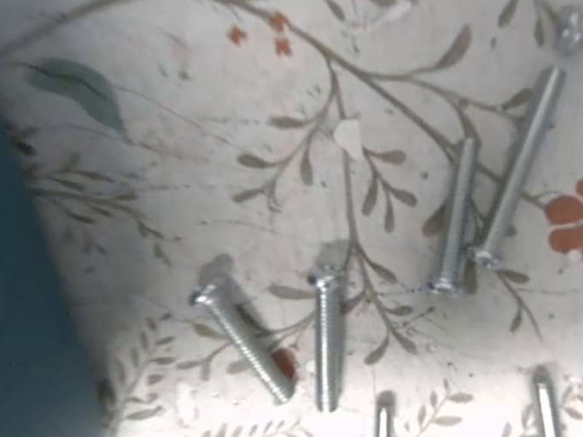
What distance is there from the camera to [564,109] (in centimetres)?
12.6

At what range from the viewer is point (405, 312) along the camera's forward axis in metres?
0.138

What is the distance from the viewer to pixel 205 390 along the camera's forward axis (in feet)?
0.490

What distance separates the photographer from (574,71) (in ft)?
0.409

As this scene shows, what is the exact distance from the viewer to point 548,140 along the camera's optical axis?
12.7cm

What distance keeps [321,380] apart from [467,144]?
62mm

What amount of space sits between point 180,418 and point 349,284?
0.055 metres

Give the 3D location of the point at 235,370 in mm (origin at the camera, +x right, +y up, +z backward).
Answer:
(-13, -36, -147)

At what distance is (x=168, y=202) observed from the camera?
0.478ft

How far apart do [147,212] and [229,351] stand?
0.037 meters

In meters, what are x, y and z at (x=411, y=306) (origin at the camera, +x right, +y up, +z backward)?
(0.030, -0.020, -0.137)

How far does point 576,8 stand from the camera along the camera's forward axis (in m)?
0.118

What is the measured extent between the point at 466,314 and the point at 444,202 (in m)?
0.026

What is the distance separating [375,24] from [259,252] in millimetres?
57

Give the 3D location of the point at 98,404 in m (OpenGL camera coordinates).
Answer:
(-0.048, -0.045, -0.154)

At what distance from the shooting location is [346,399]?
143 millimetres

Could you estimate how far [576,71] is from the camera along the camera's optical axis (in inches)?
4.90

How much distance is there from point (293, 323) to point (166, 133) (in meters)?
0.052
